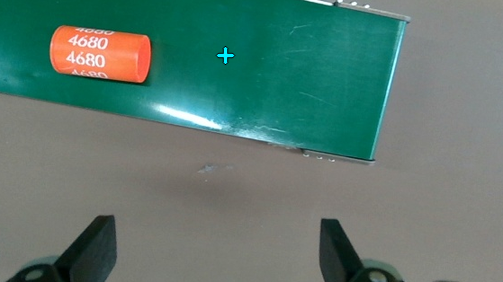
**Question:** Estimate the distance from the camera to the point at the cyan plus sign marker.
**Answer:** 35.3 cm

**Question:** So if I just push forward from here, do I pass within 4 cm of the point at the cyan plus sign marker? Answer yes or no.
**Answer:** no

